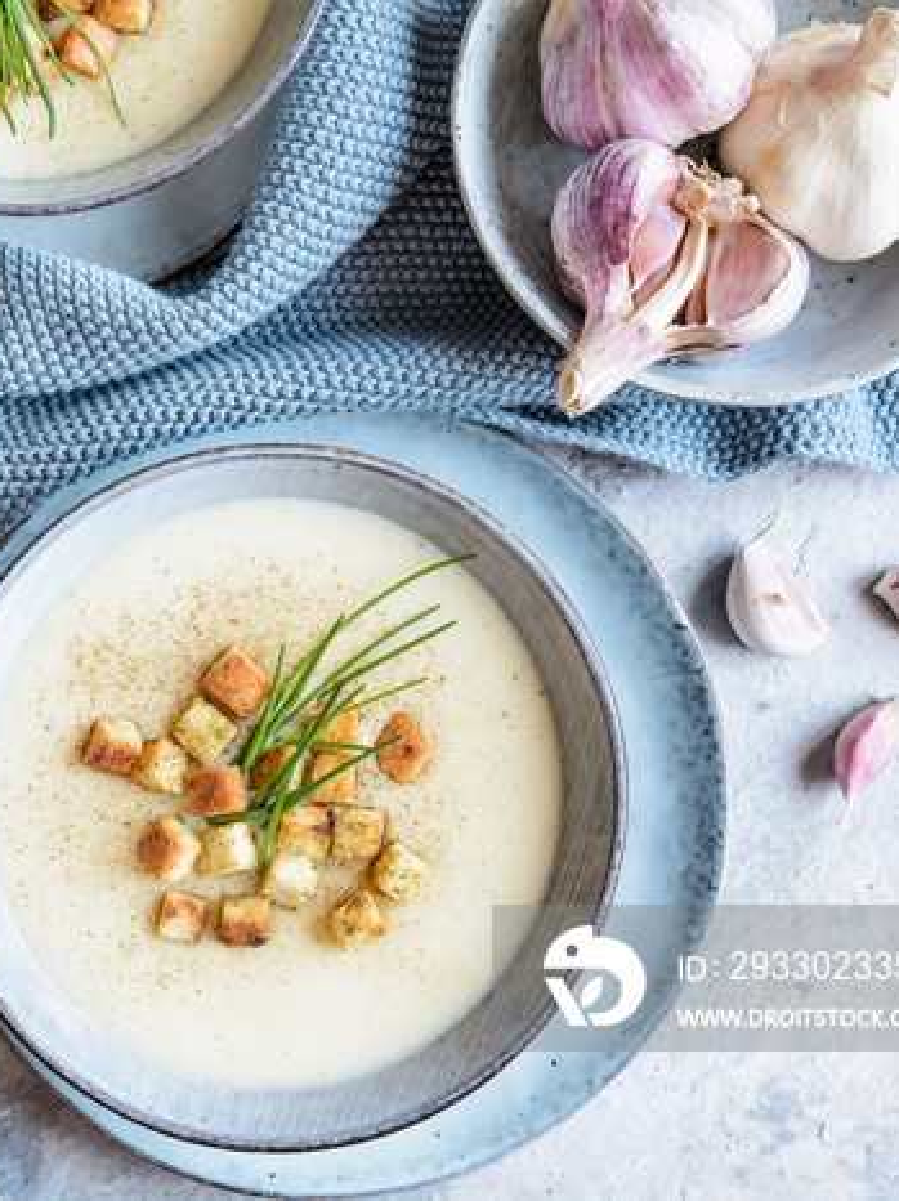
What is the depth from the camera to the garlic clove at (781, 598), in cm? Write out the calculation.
Edges: (743, 546), (812, 653)
Physical size parallel to the image plane ≈ 3.1 cm
Size in the image = sqrt((812 - 743)^2 + (653 - 546)^2) = 127 px
Focal length ≈ 3410 px
Distance from the camera = focal length * physical size / size in the image = 3410 * 3.1 / 127 = 83.2 cm
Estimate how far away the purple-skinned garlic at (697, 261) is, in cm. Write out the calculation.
Edges: (613, 142), (613, 394)
Physical size parallel to the image plane ≈ 5.8 cm
Size in the image = 394 - 142 = 252 px
Distance from the camera = focal length * physical size / size in the image = 3410 * 5.8 / 252 = 78.5 cm
